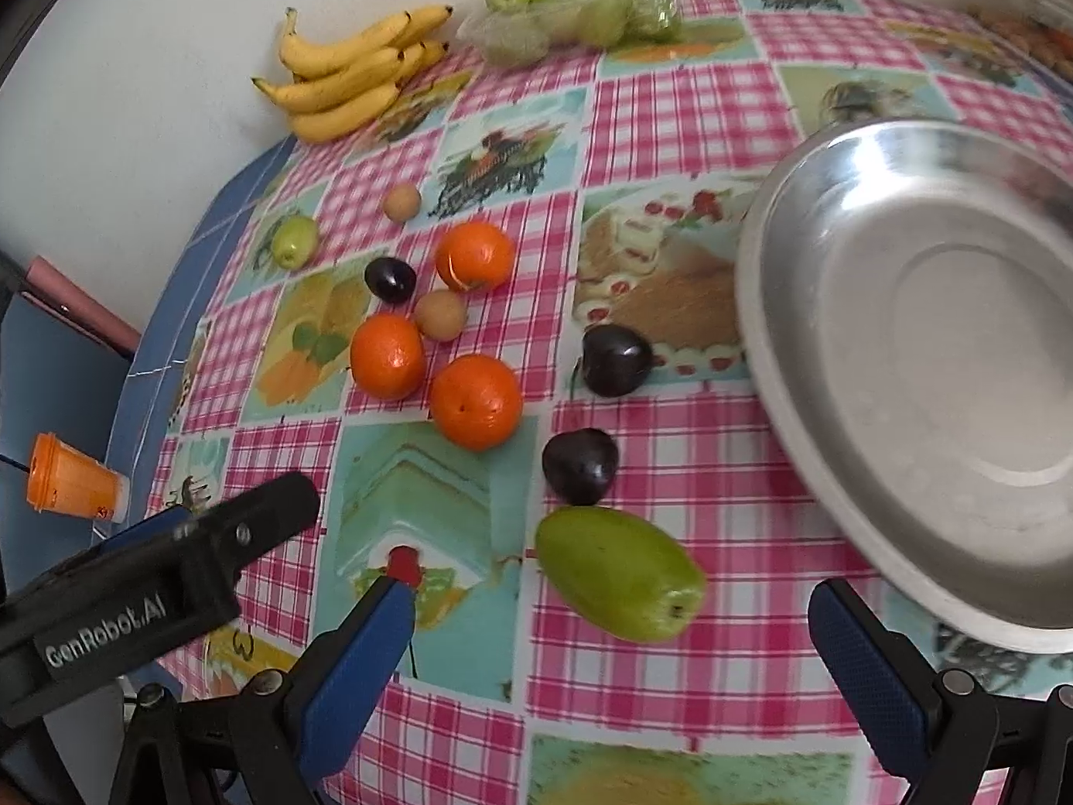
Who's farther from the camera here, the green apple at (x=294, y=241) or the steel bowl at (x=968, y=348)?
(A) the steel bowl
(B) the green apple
B
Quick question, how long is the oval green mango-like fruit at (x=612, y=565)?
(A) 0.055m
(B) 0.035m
A
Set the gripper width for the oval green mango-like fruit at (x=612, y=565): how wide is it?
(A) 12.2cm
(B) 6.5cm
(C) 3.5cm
C
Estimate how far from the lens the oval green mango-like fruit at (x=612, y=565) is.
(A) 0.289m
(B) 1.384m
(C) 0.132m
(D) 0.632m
C
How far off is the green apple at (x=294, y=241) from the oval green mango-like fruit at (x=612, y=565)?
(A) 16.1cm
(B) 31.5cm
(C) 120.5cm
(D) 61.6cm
B
